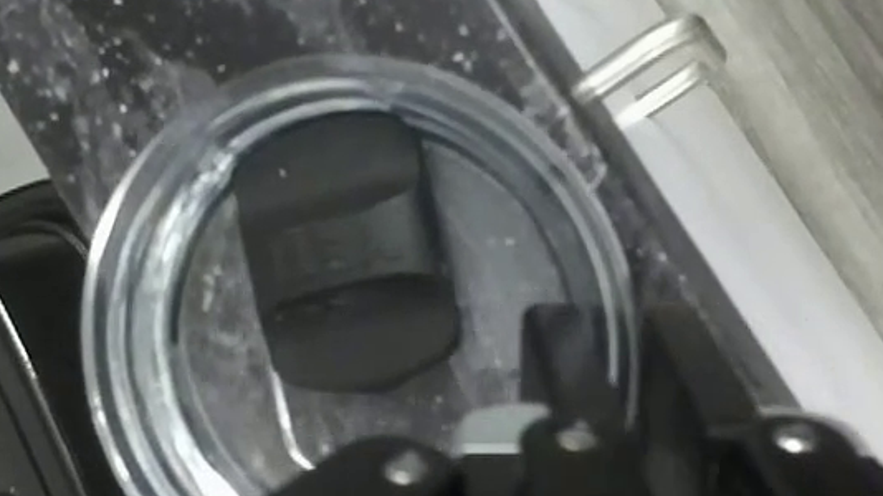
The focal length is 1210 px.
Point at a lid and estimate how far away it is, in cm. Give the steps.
Position in the image: (346, 222)
Endpoints: (85, 357), (584, 182)
Span in pixels = sqrt((584 - 85)^2 + (357 - 182)^2) = 529 px
Physical span ≈ 8.8 cm
Depth = focal length * physical span / span in pixels = 1210 * 8.8 / 529 = 20.1 cm
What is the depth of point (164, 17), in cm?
22.4
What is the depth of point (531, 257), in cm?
19.6
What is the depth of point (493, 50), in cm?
20.4
